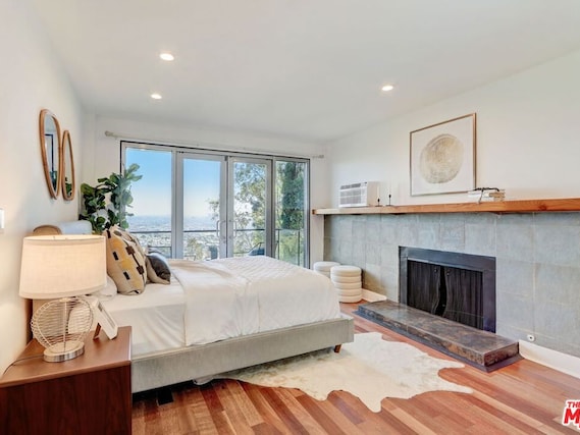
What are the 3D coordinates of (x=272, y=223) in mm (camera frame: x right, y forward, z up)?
(-293, 5199, -101)

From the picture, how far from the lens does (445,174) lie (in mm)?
3569

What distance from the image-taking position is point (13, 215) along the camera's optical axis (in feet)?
5.14

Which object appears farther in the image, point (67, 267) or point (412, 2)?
point (412, 2)

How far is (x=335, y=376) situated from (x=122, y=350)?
1581mm

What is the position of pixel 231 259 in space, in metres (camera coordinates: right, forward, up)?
(-0.70, 3.72, -0.50)

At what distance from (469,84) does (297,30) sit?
1976 mm

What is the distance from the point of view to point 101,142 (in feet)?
13.2

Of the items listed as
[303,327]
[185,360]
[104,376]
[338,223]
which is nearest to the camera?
[104,376]

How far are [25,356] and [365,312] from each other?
3.28 m

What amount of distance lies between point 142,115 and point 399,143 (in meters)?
3.41

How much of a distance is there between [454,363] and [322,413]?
4.48ft

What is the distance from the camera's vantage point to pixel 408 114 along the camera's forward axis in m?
4.04

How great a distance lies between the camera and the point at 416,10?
201 cm

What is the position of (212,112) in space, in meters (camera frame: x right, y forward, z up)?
(-0.99, 3.95, 1.34)

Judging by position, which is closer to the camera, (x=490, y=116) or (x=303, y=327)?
(x=303, y=327)

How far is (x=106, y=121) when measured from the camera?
159 inches

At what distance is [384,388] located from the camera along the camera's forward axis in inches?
88.6

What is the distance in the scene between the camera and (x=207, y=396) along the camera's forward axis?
216 cm

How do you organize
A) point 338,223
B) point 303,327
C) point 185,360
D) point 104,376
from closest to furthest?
point 104,376 < point 185,360 < point 303,327 < point 338,223

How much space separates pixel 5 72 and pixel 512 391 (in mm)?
3610

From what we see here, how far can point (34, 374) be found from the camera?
128 cm

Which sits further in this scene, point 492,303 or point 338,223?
point 338,223
